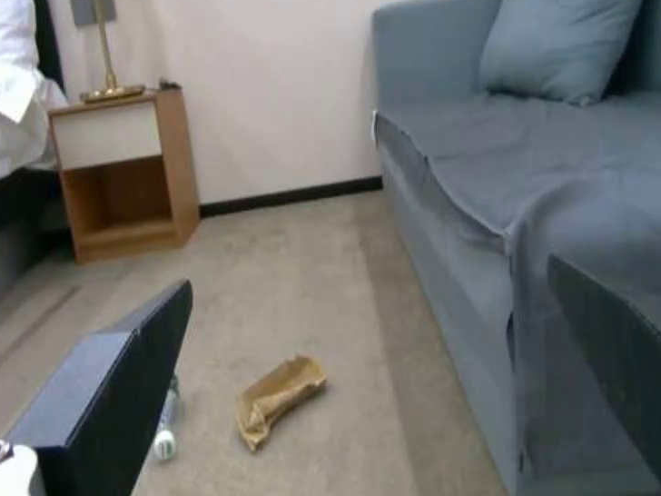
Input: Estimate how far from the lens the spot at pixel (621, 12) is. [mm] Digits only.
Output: 1061
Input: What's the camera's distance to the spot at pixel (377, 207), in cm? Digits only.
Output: 178.6
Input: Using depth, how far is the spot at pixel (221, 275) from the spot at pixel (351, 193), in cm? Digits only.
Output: 77.5
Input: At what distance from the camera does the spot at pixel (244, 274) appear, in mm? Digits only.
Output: 1400
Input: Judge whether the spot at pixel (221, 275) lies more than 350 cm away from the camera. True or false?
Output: false
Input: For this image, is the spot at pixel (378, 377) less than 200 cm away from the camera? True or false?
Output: true
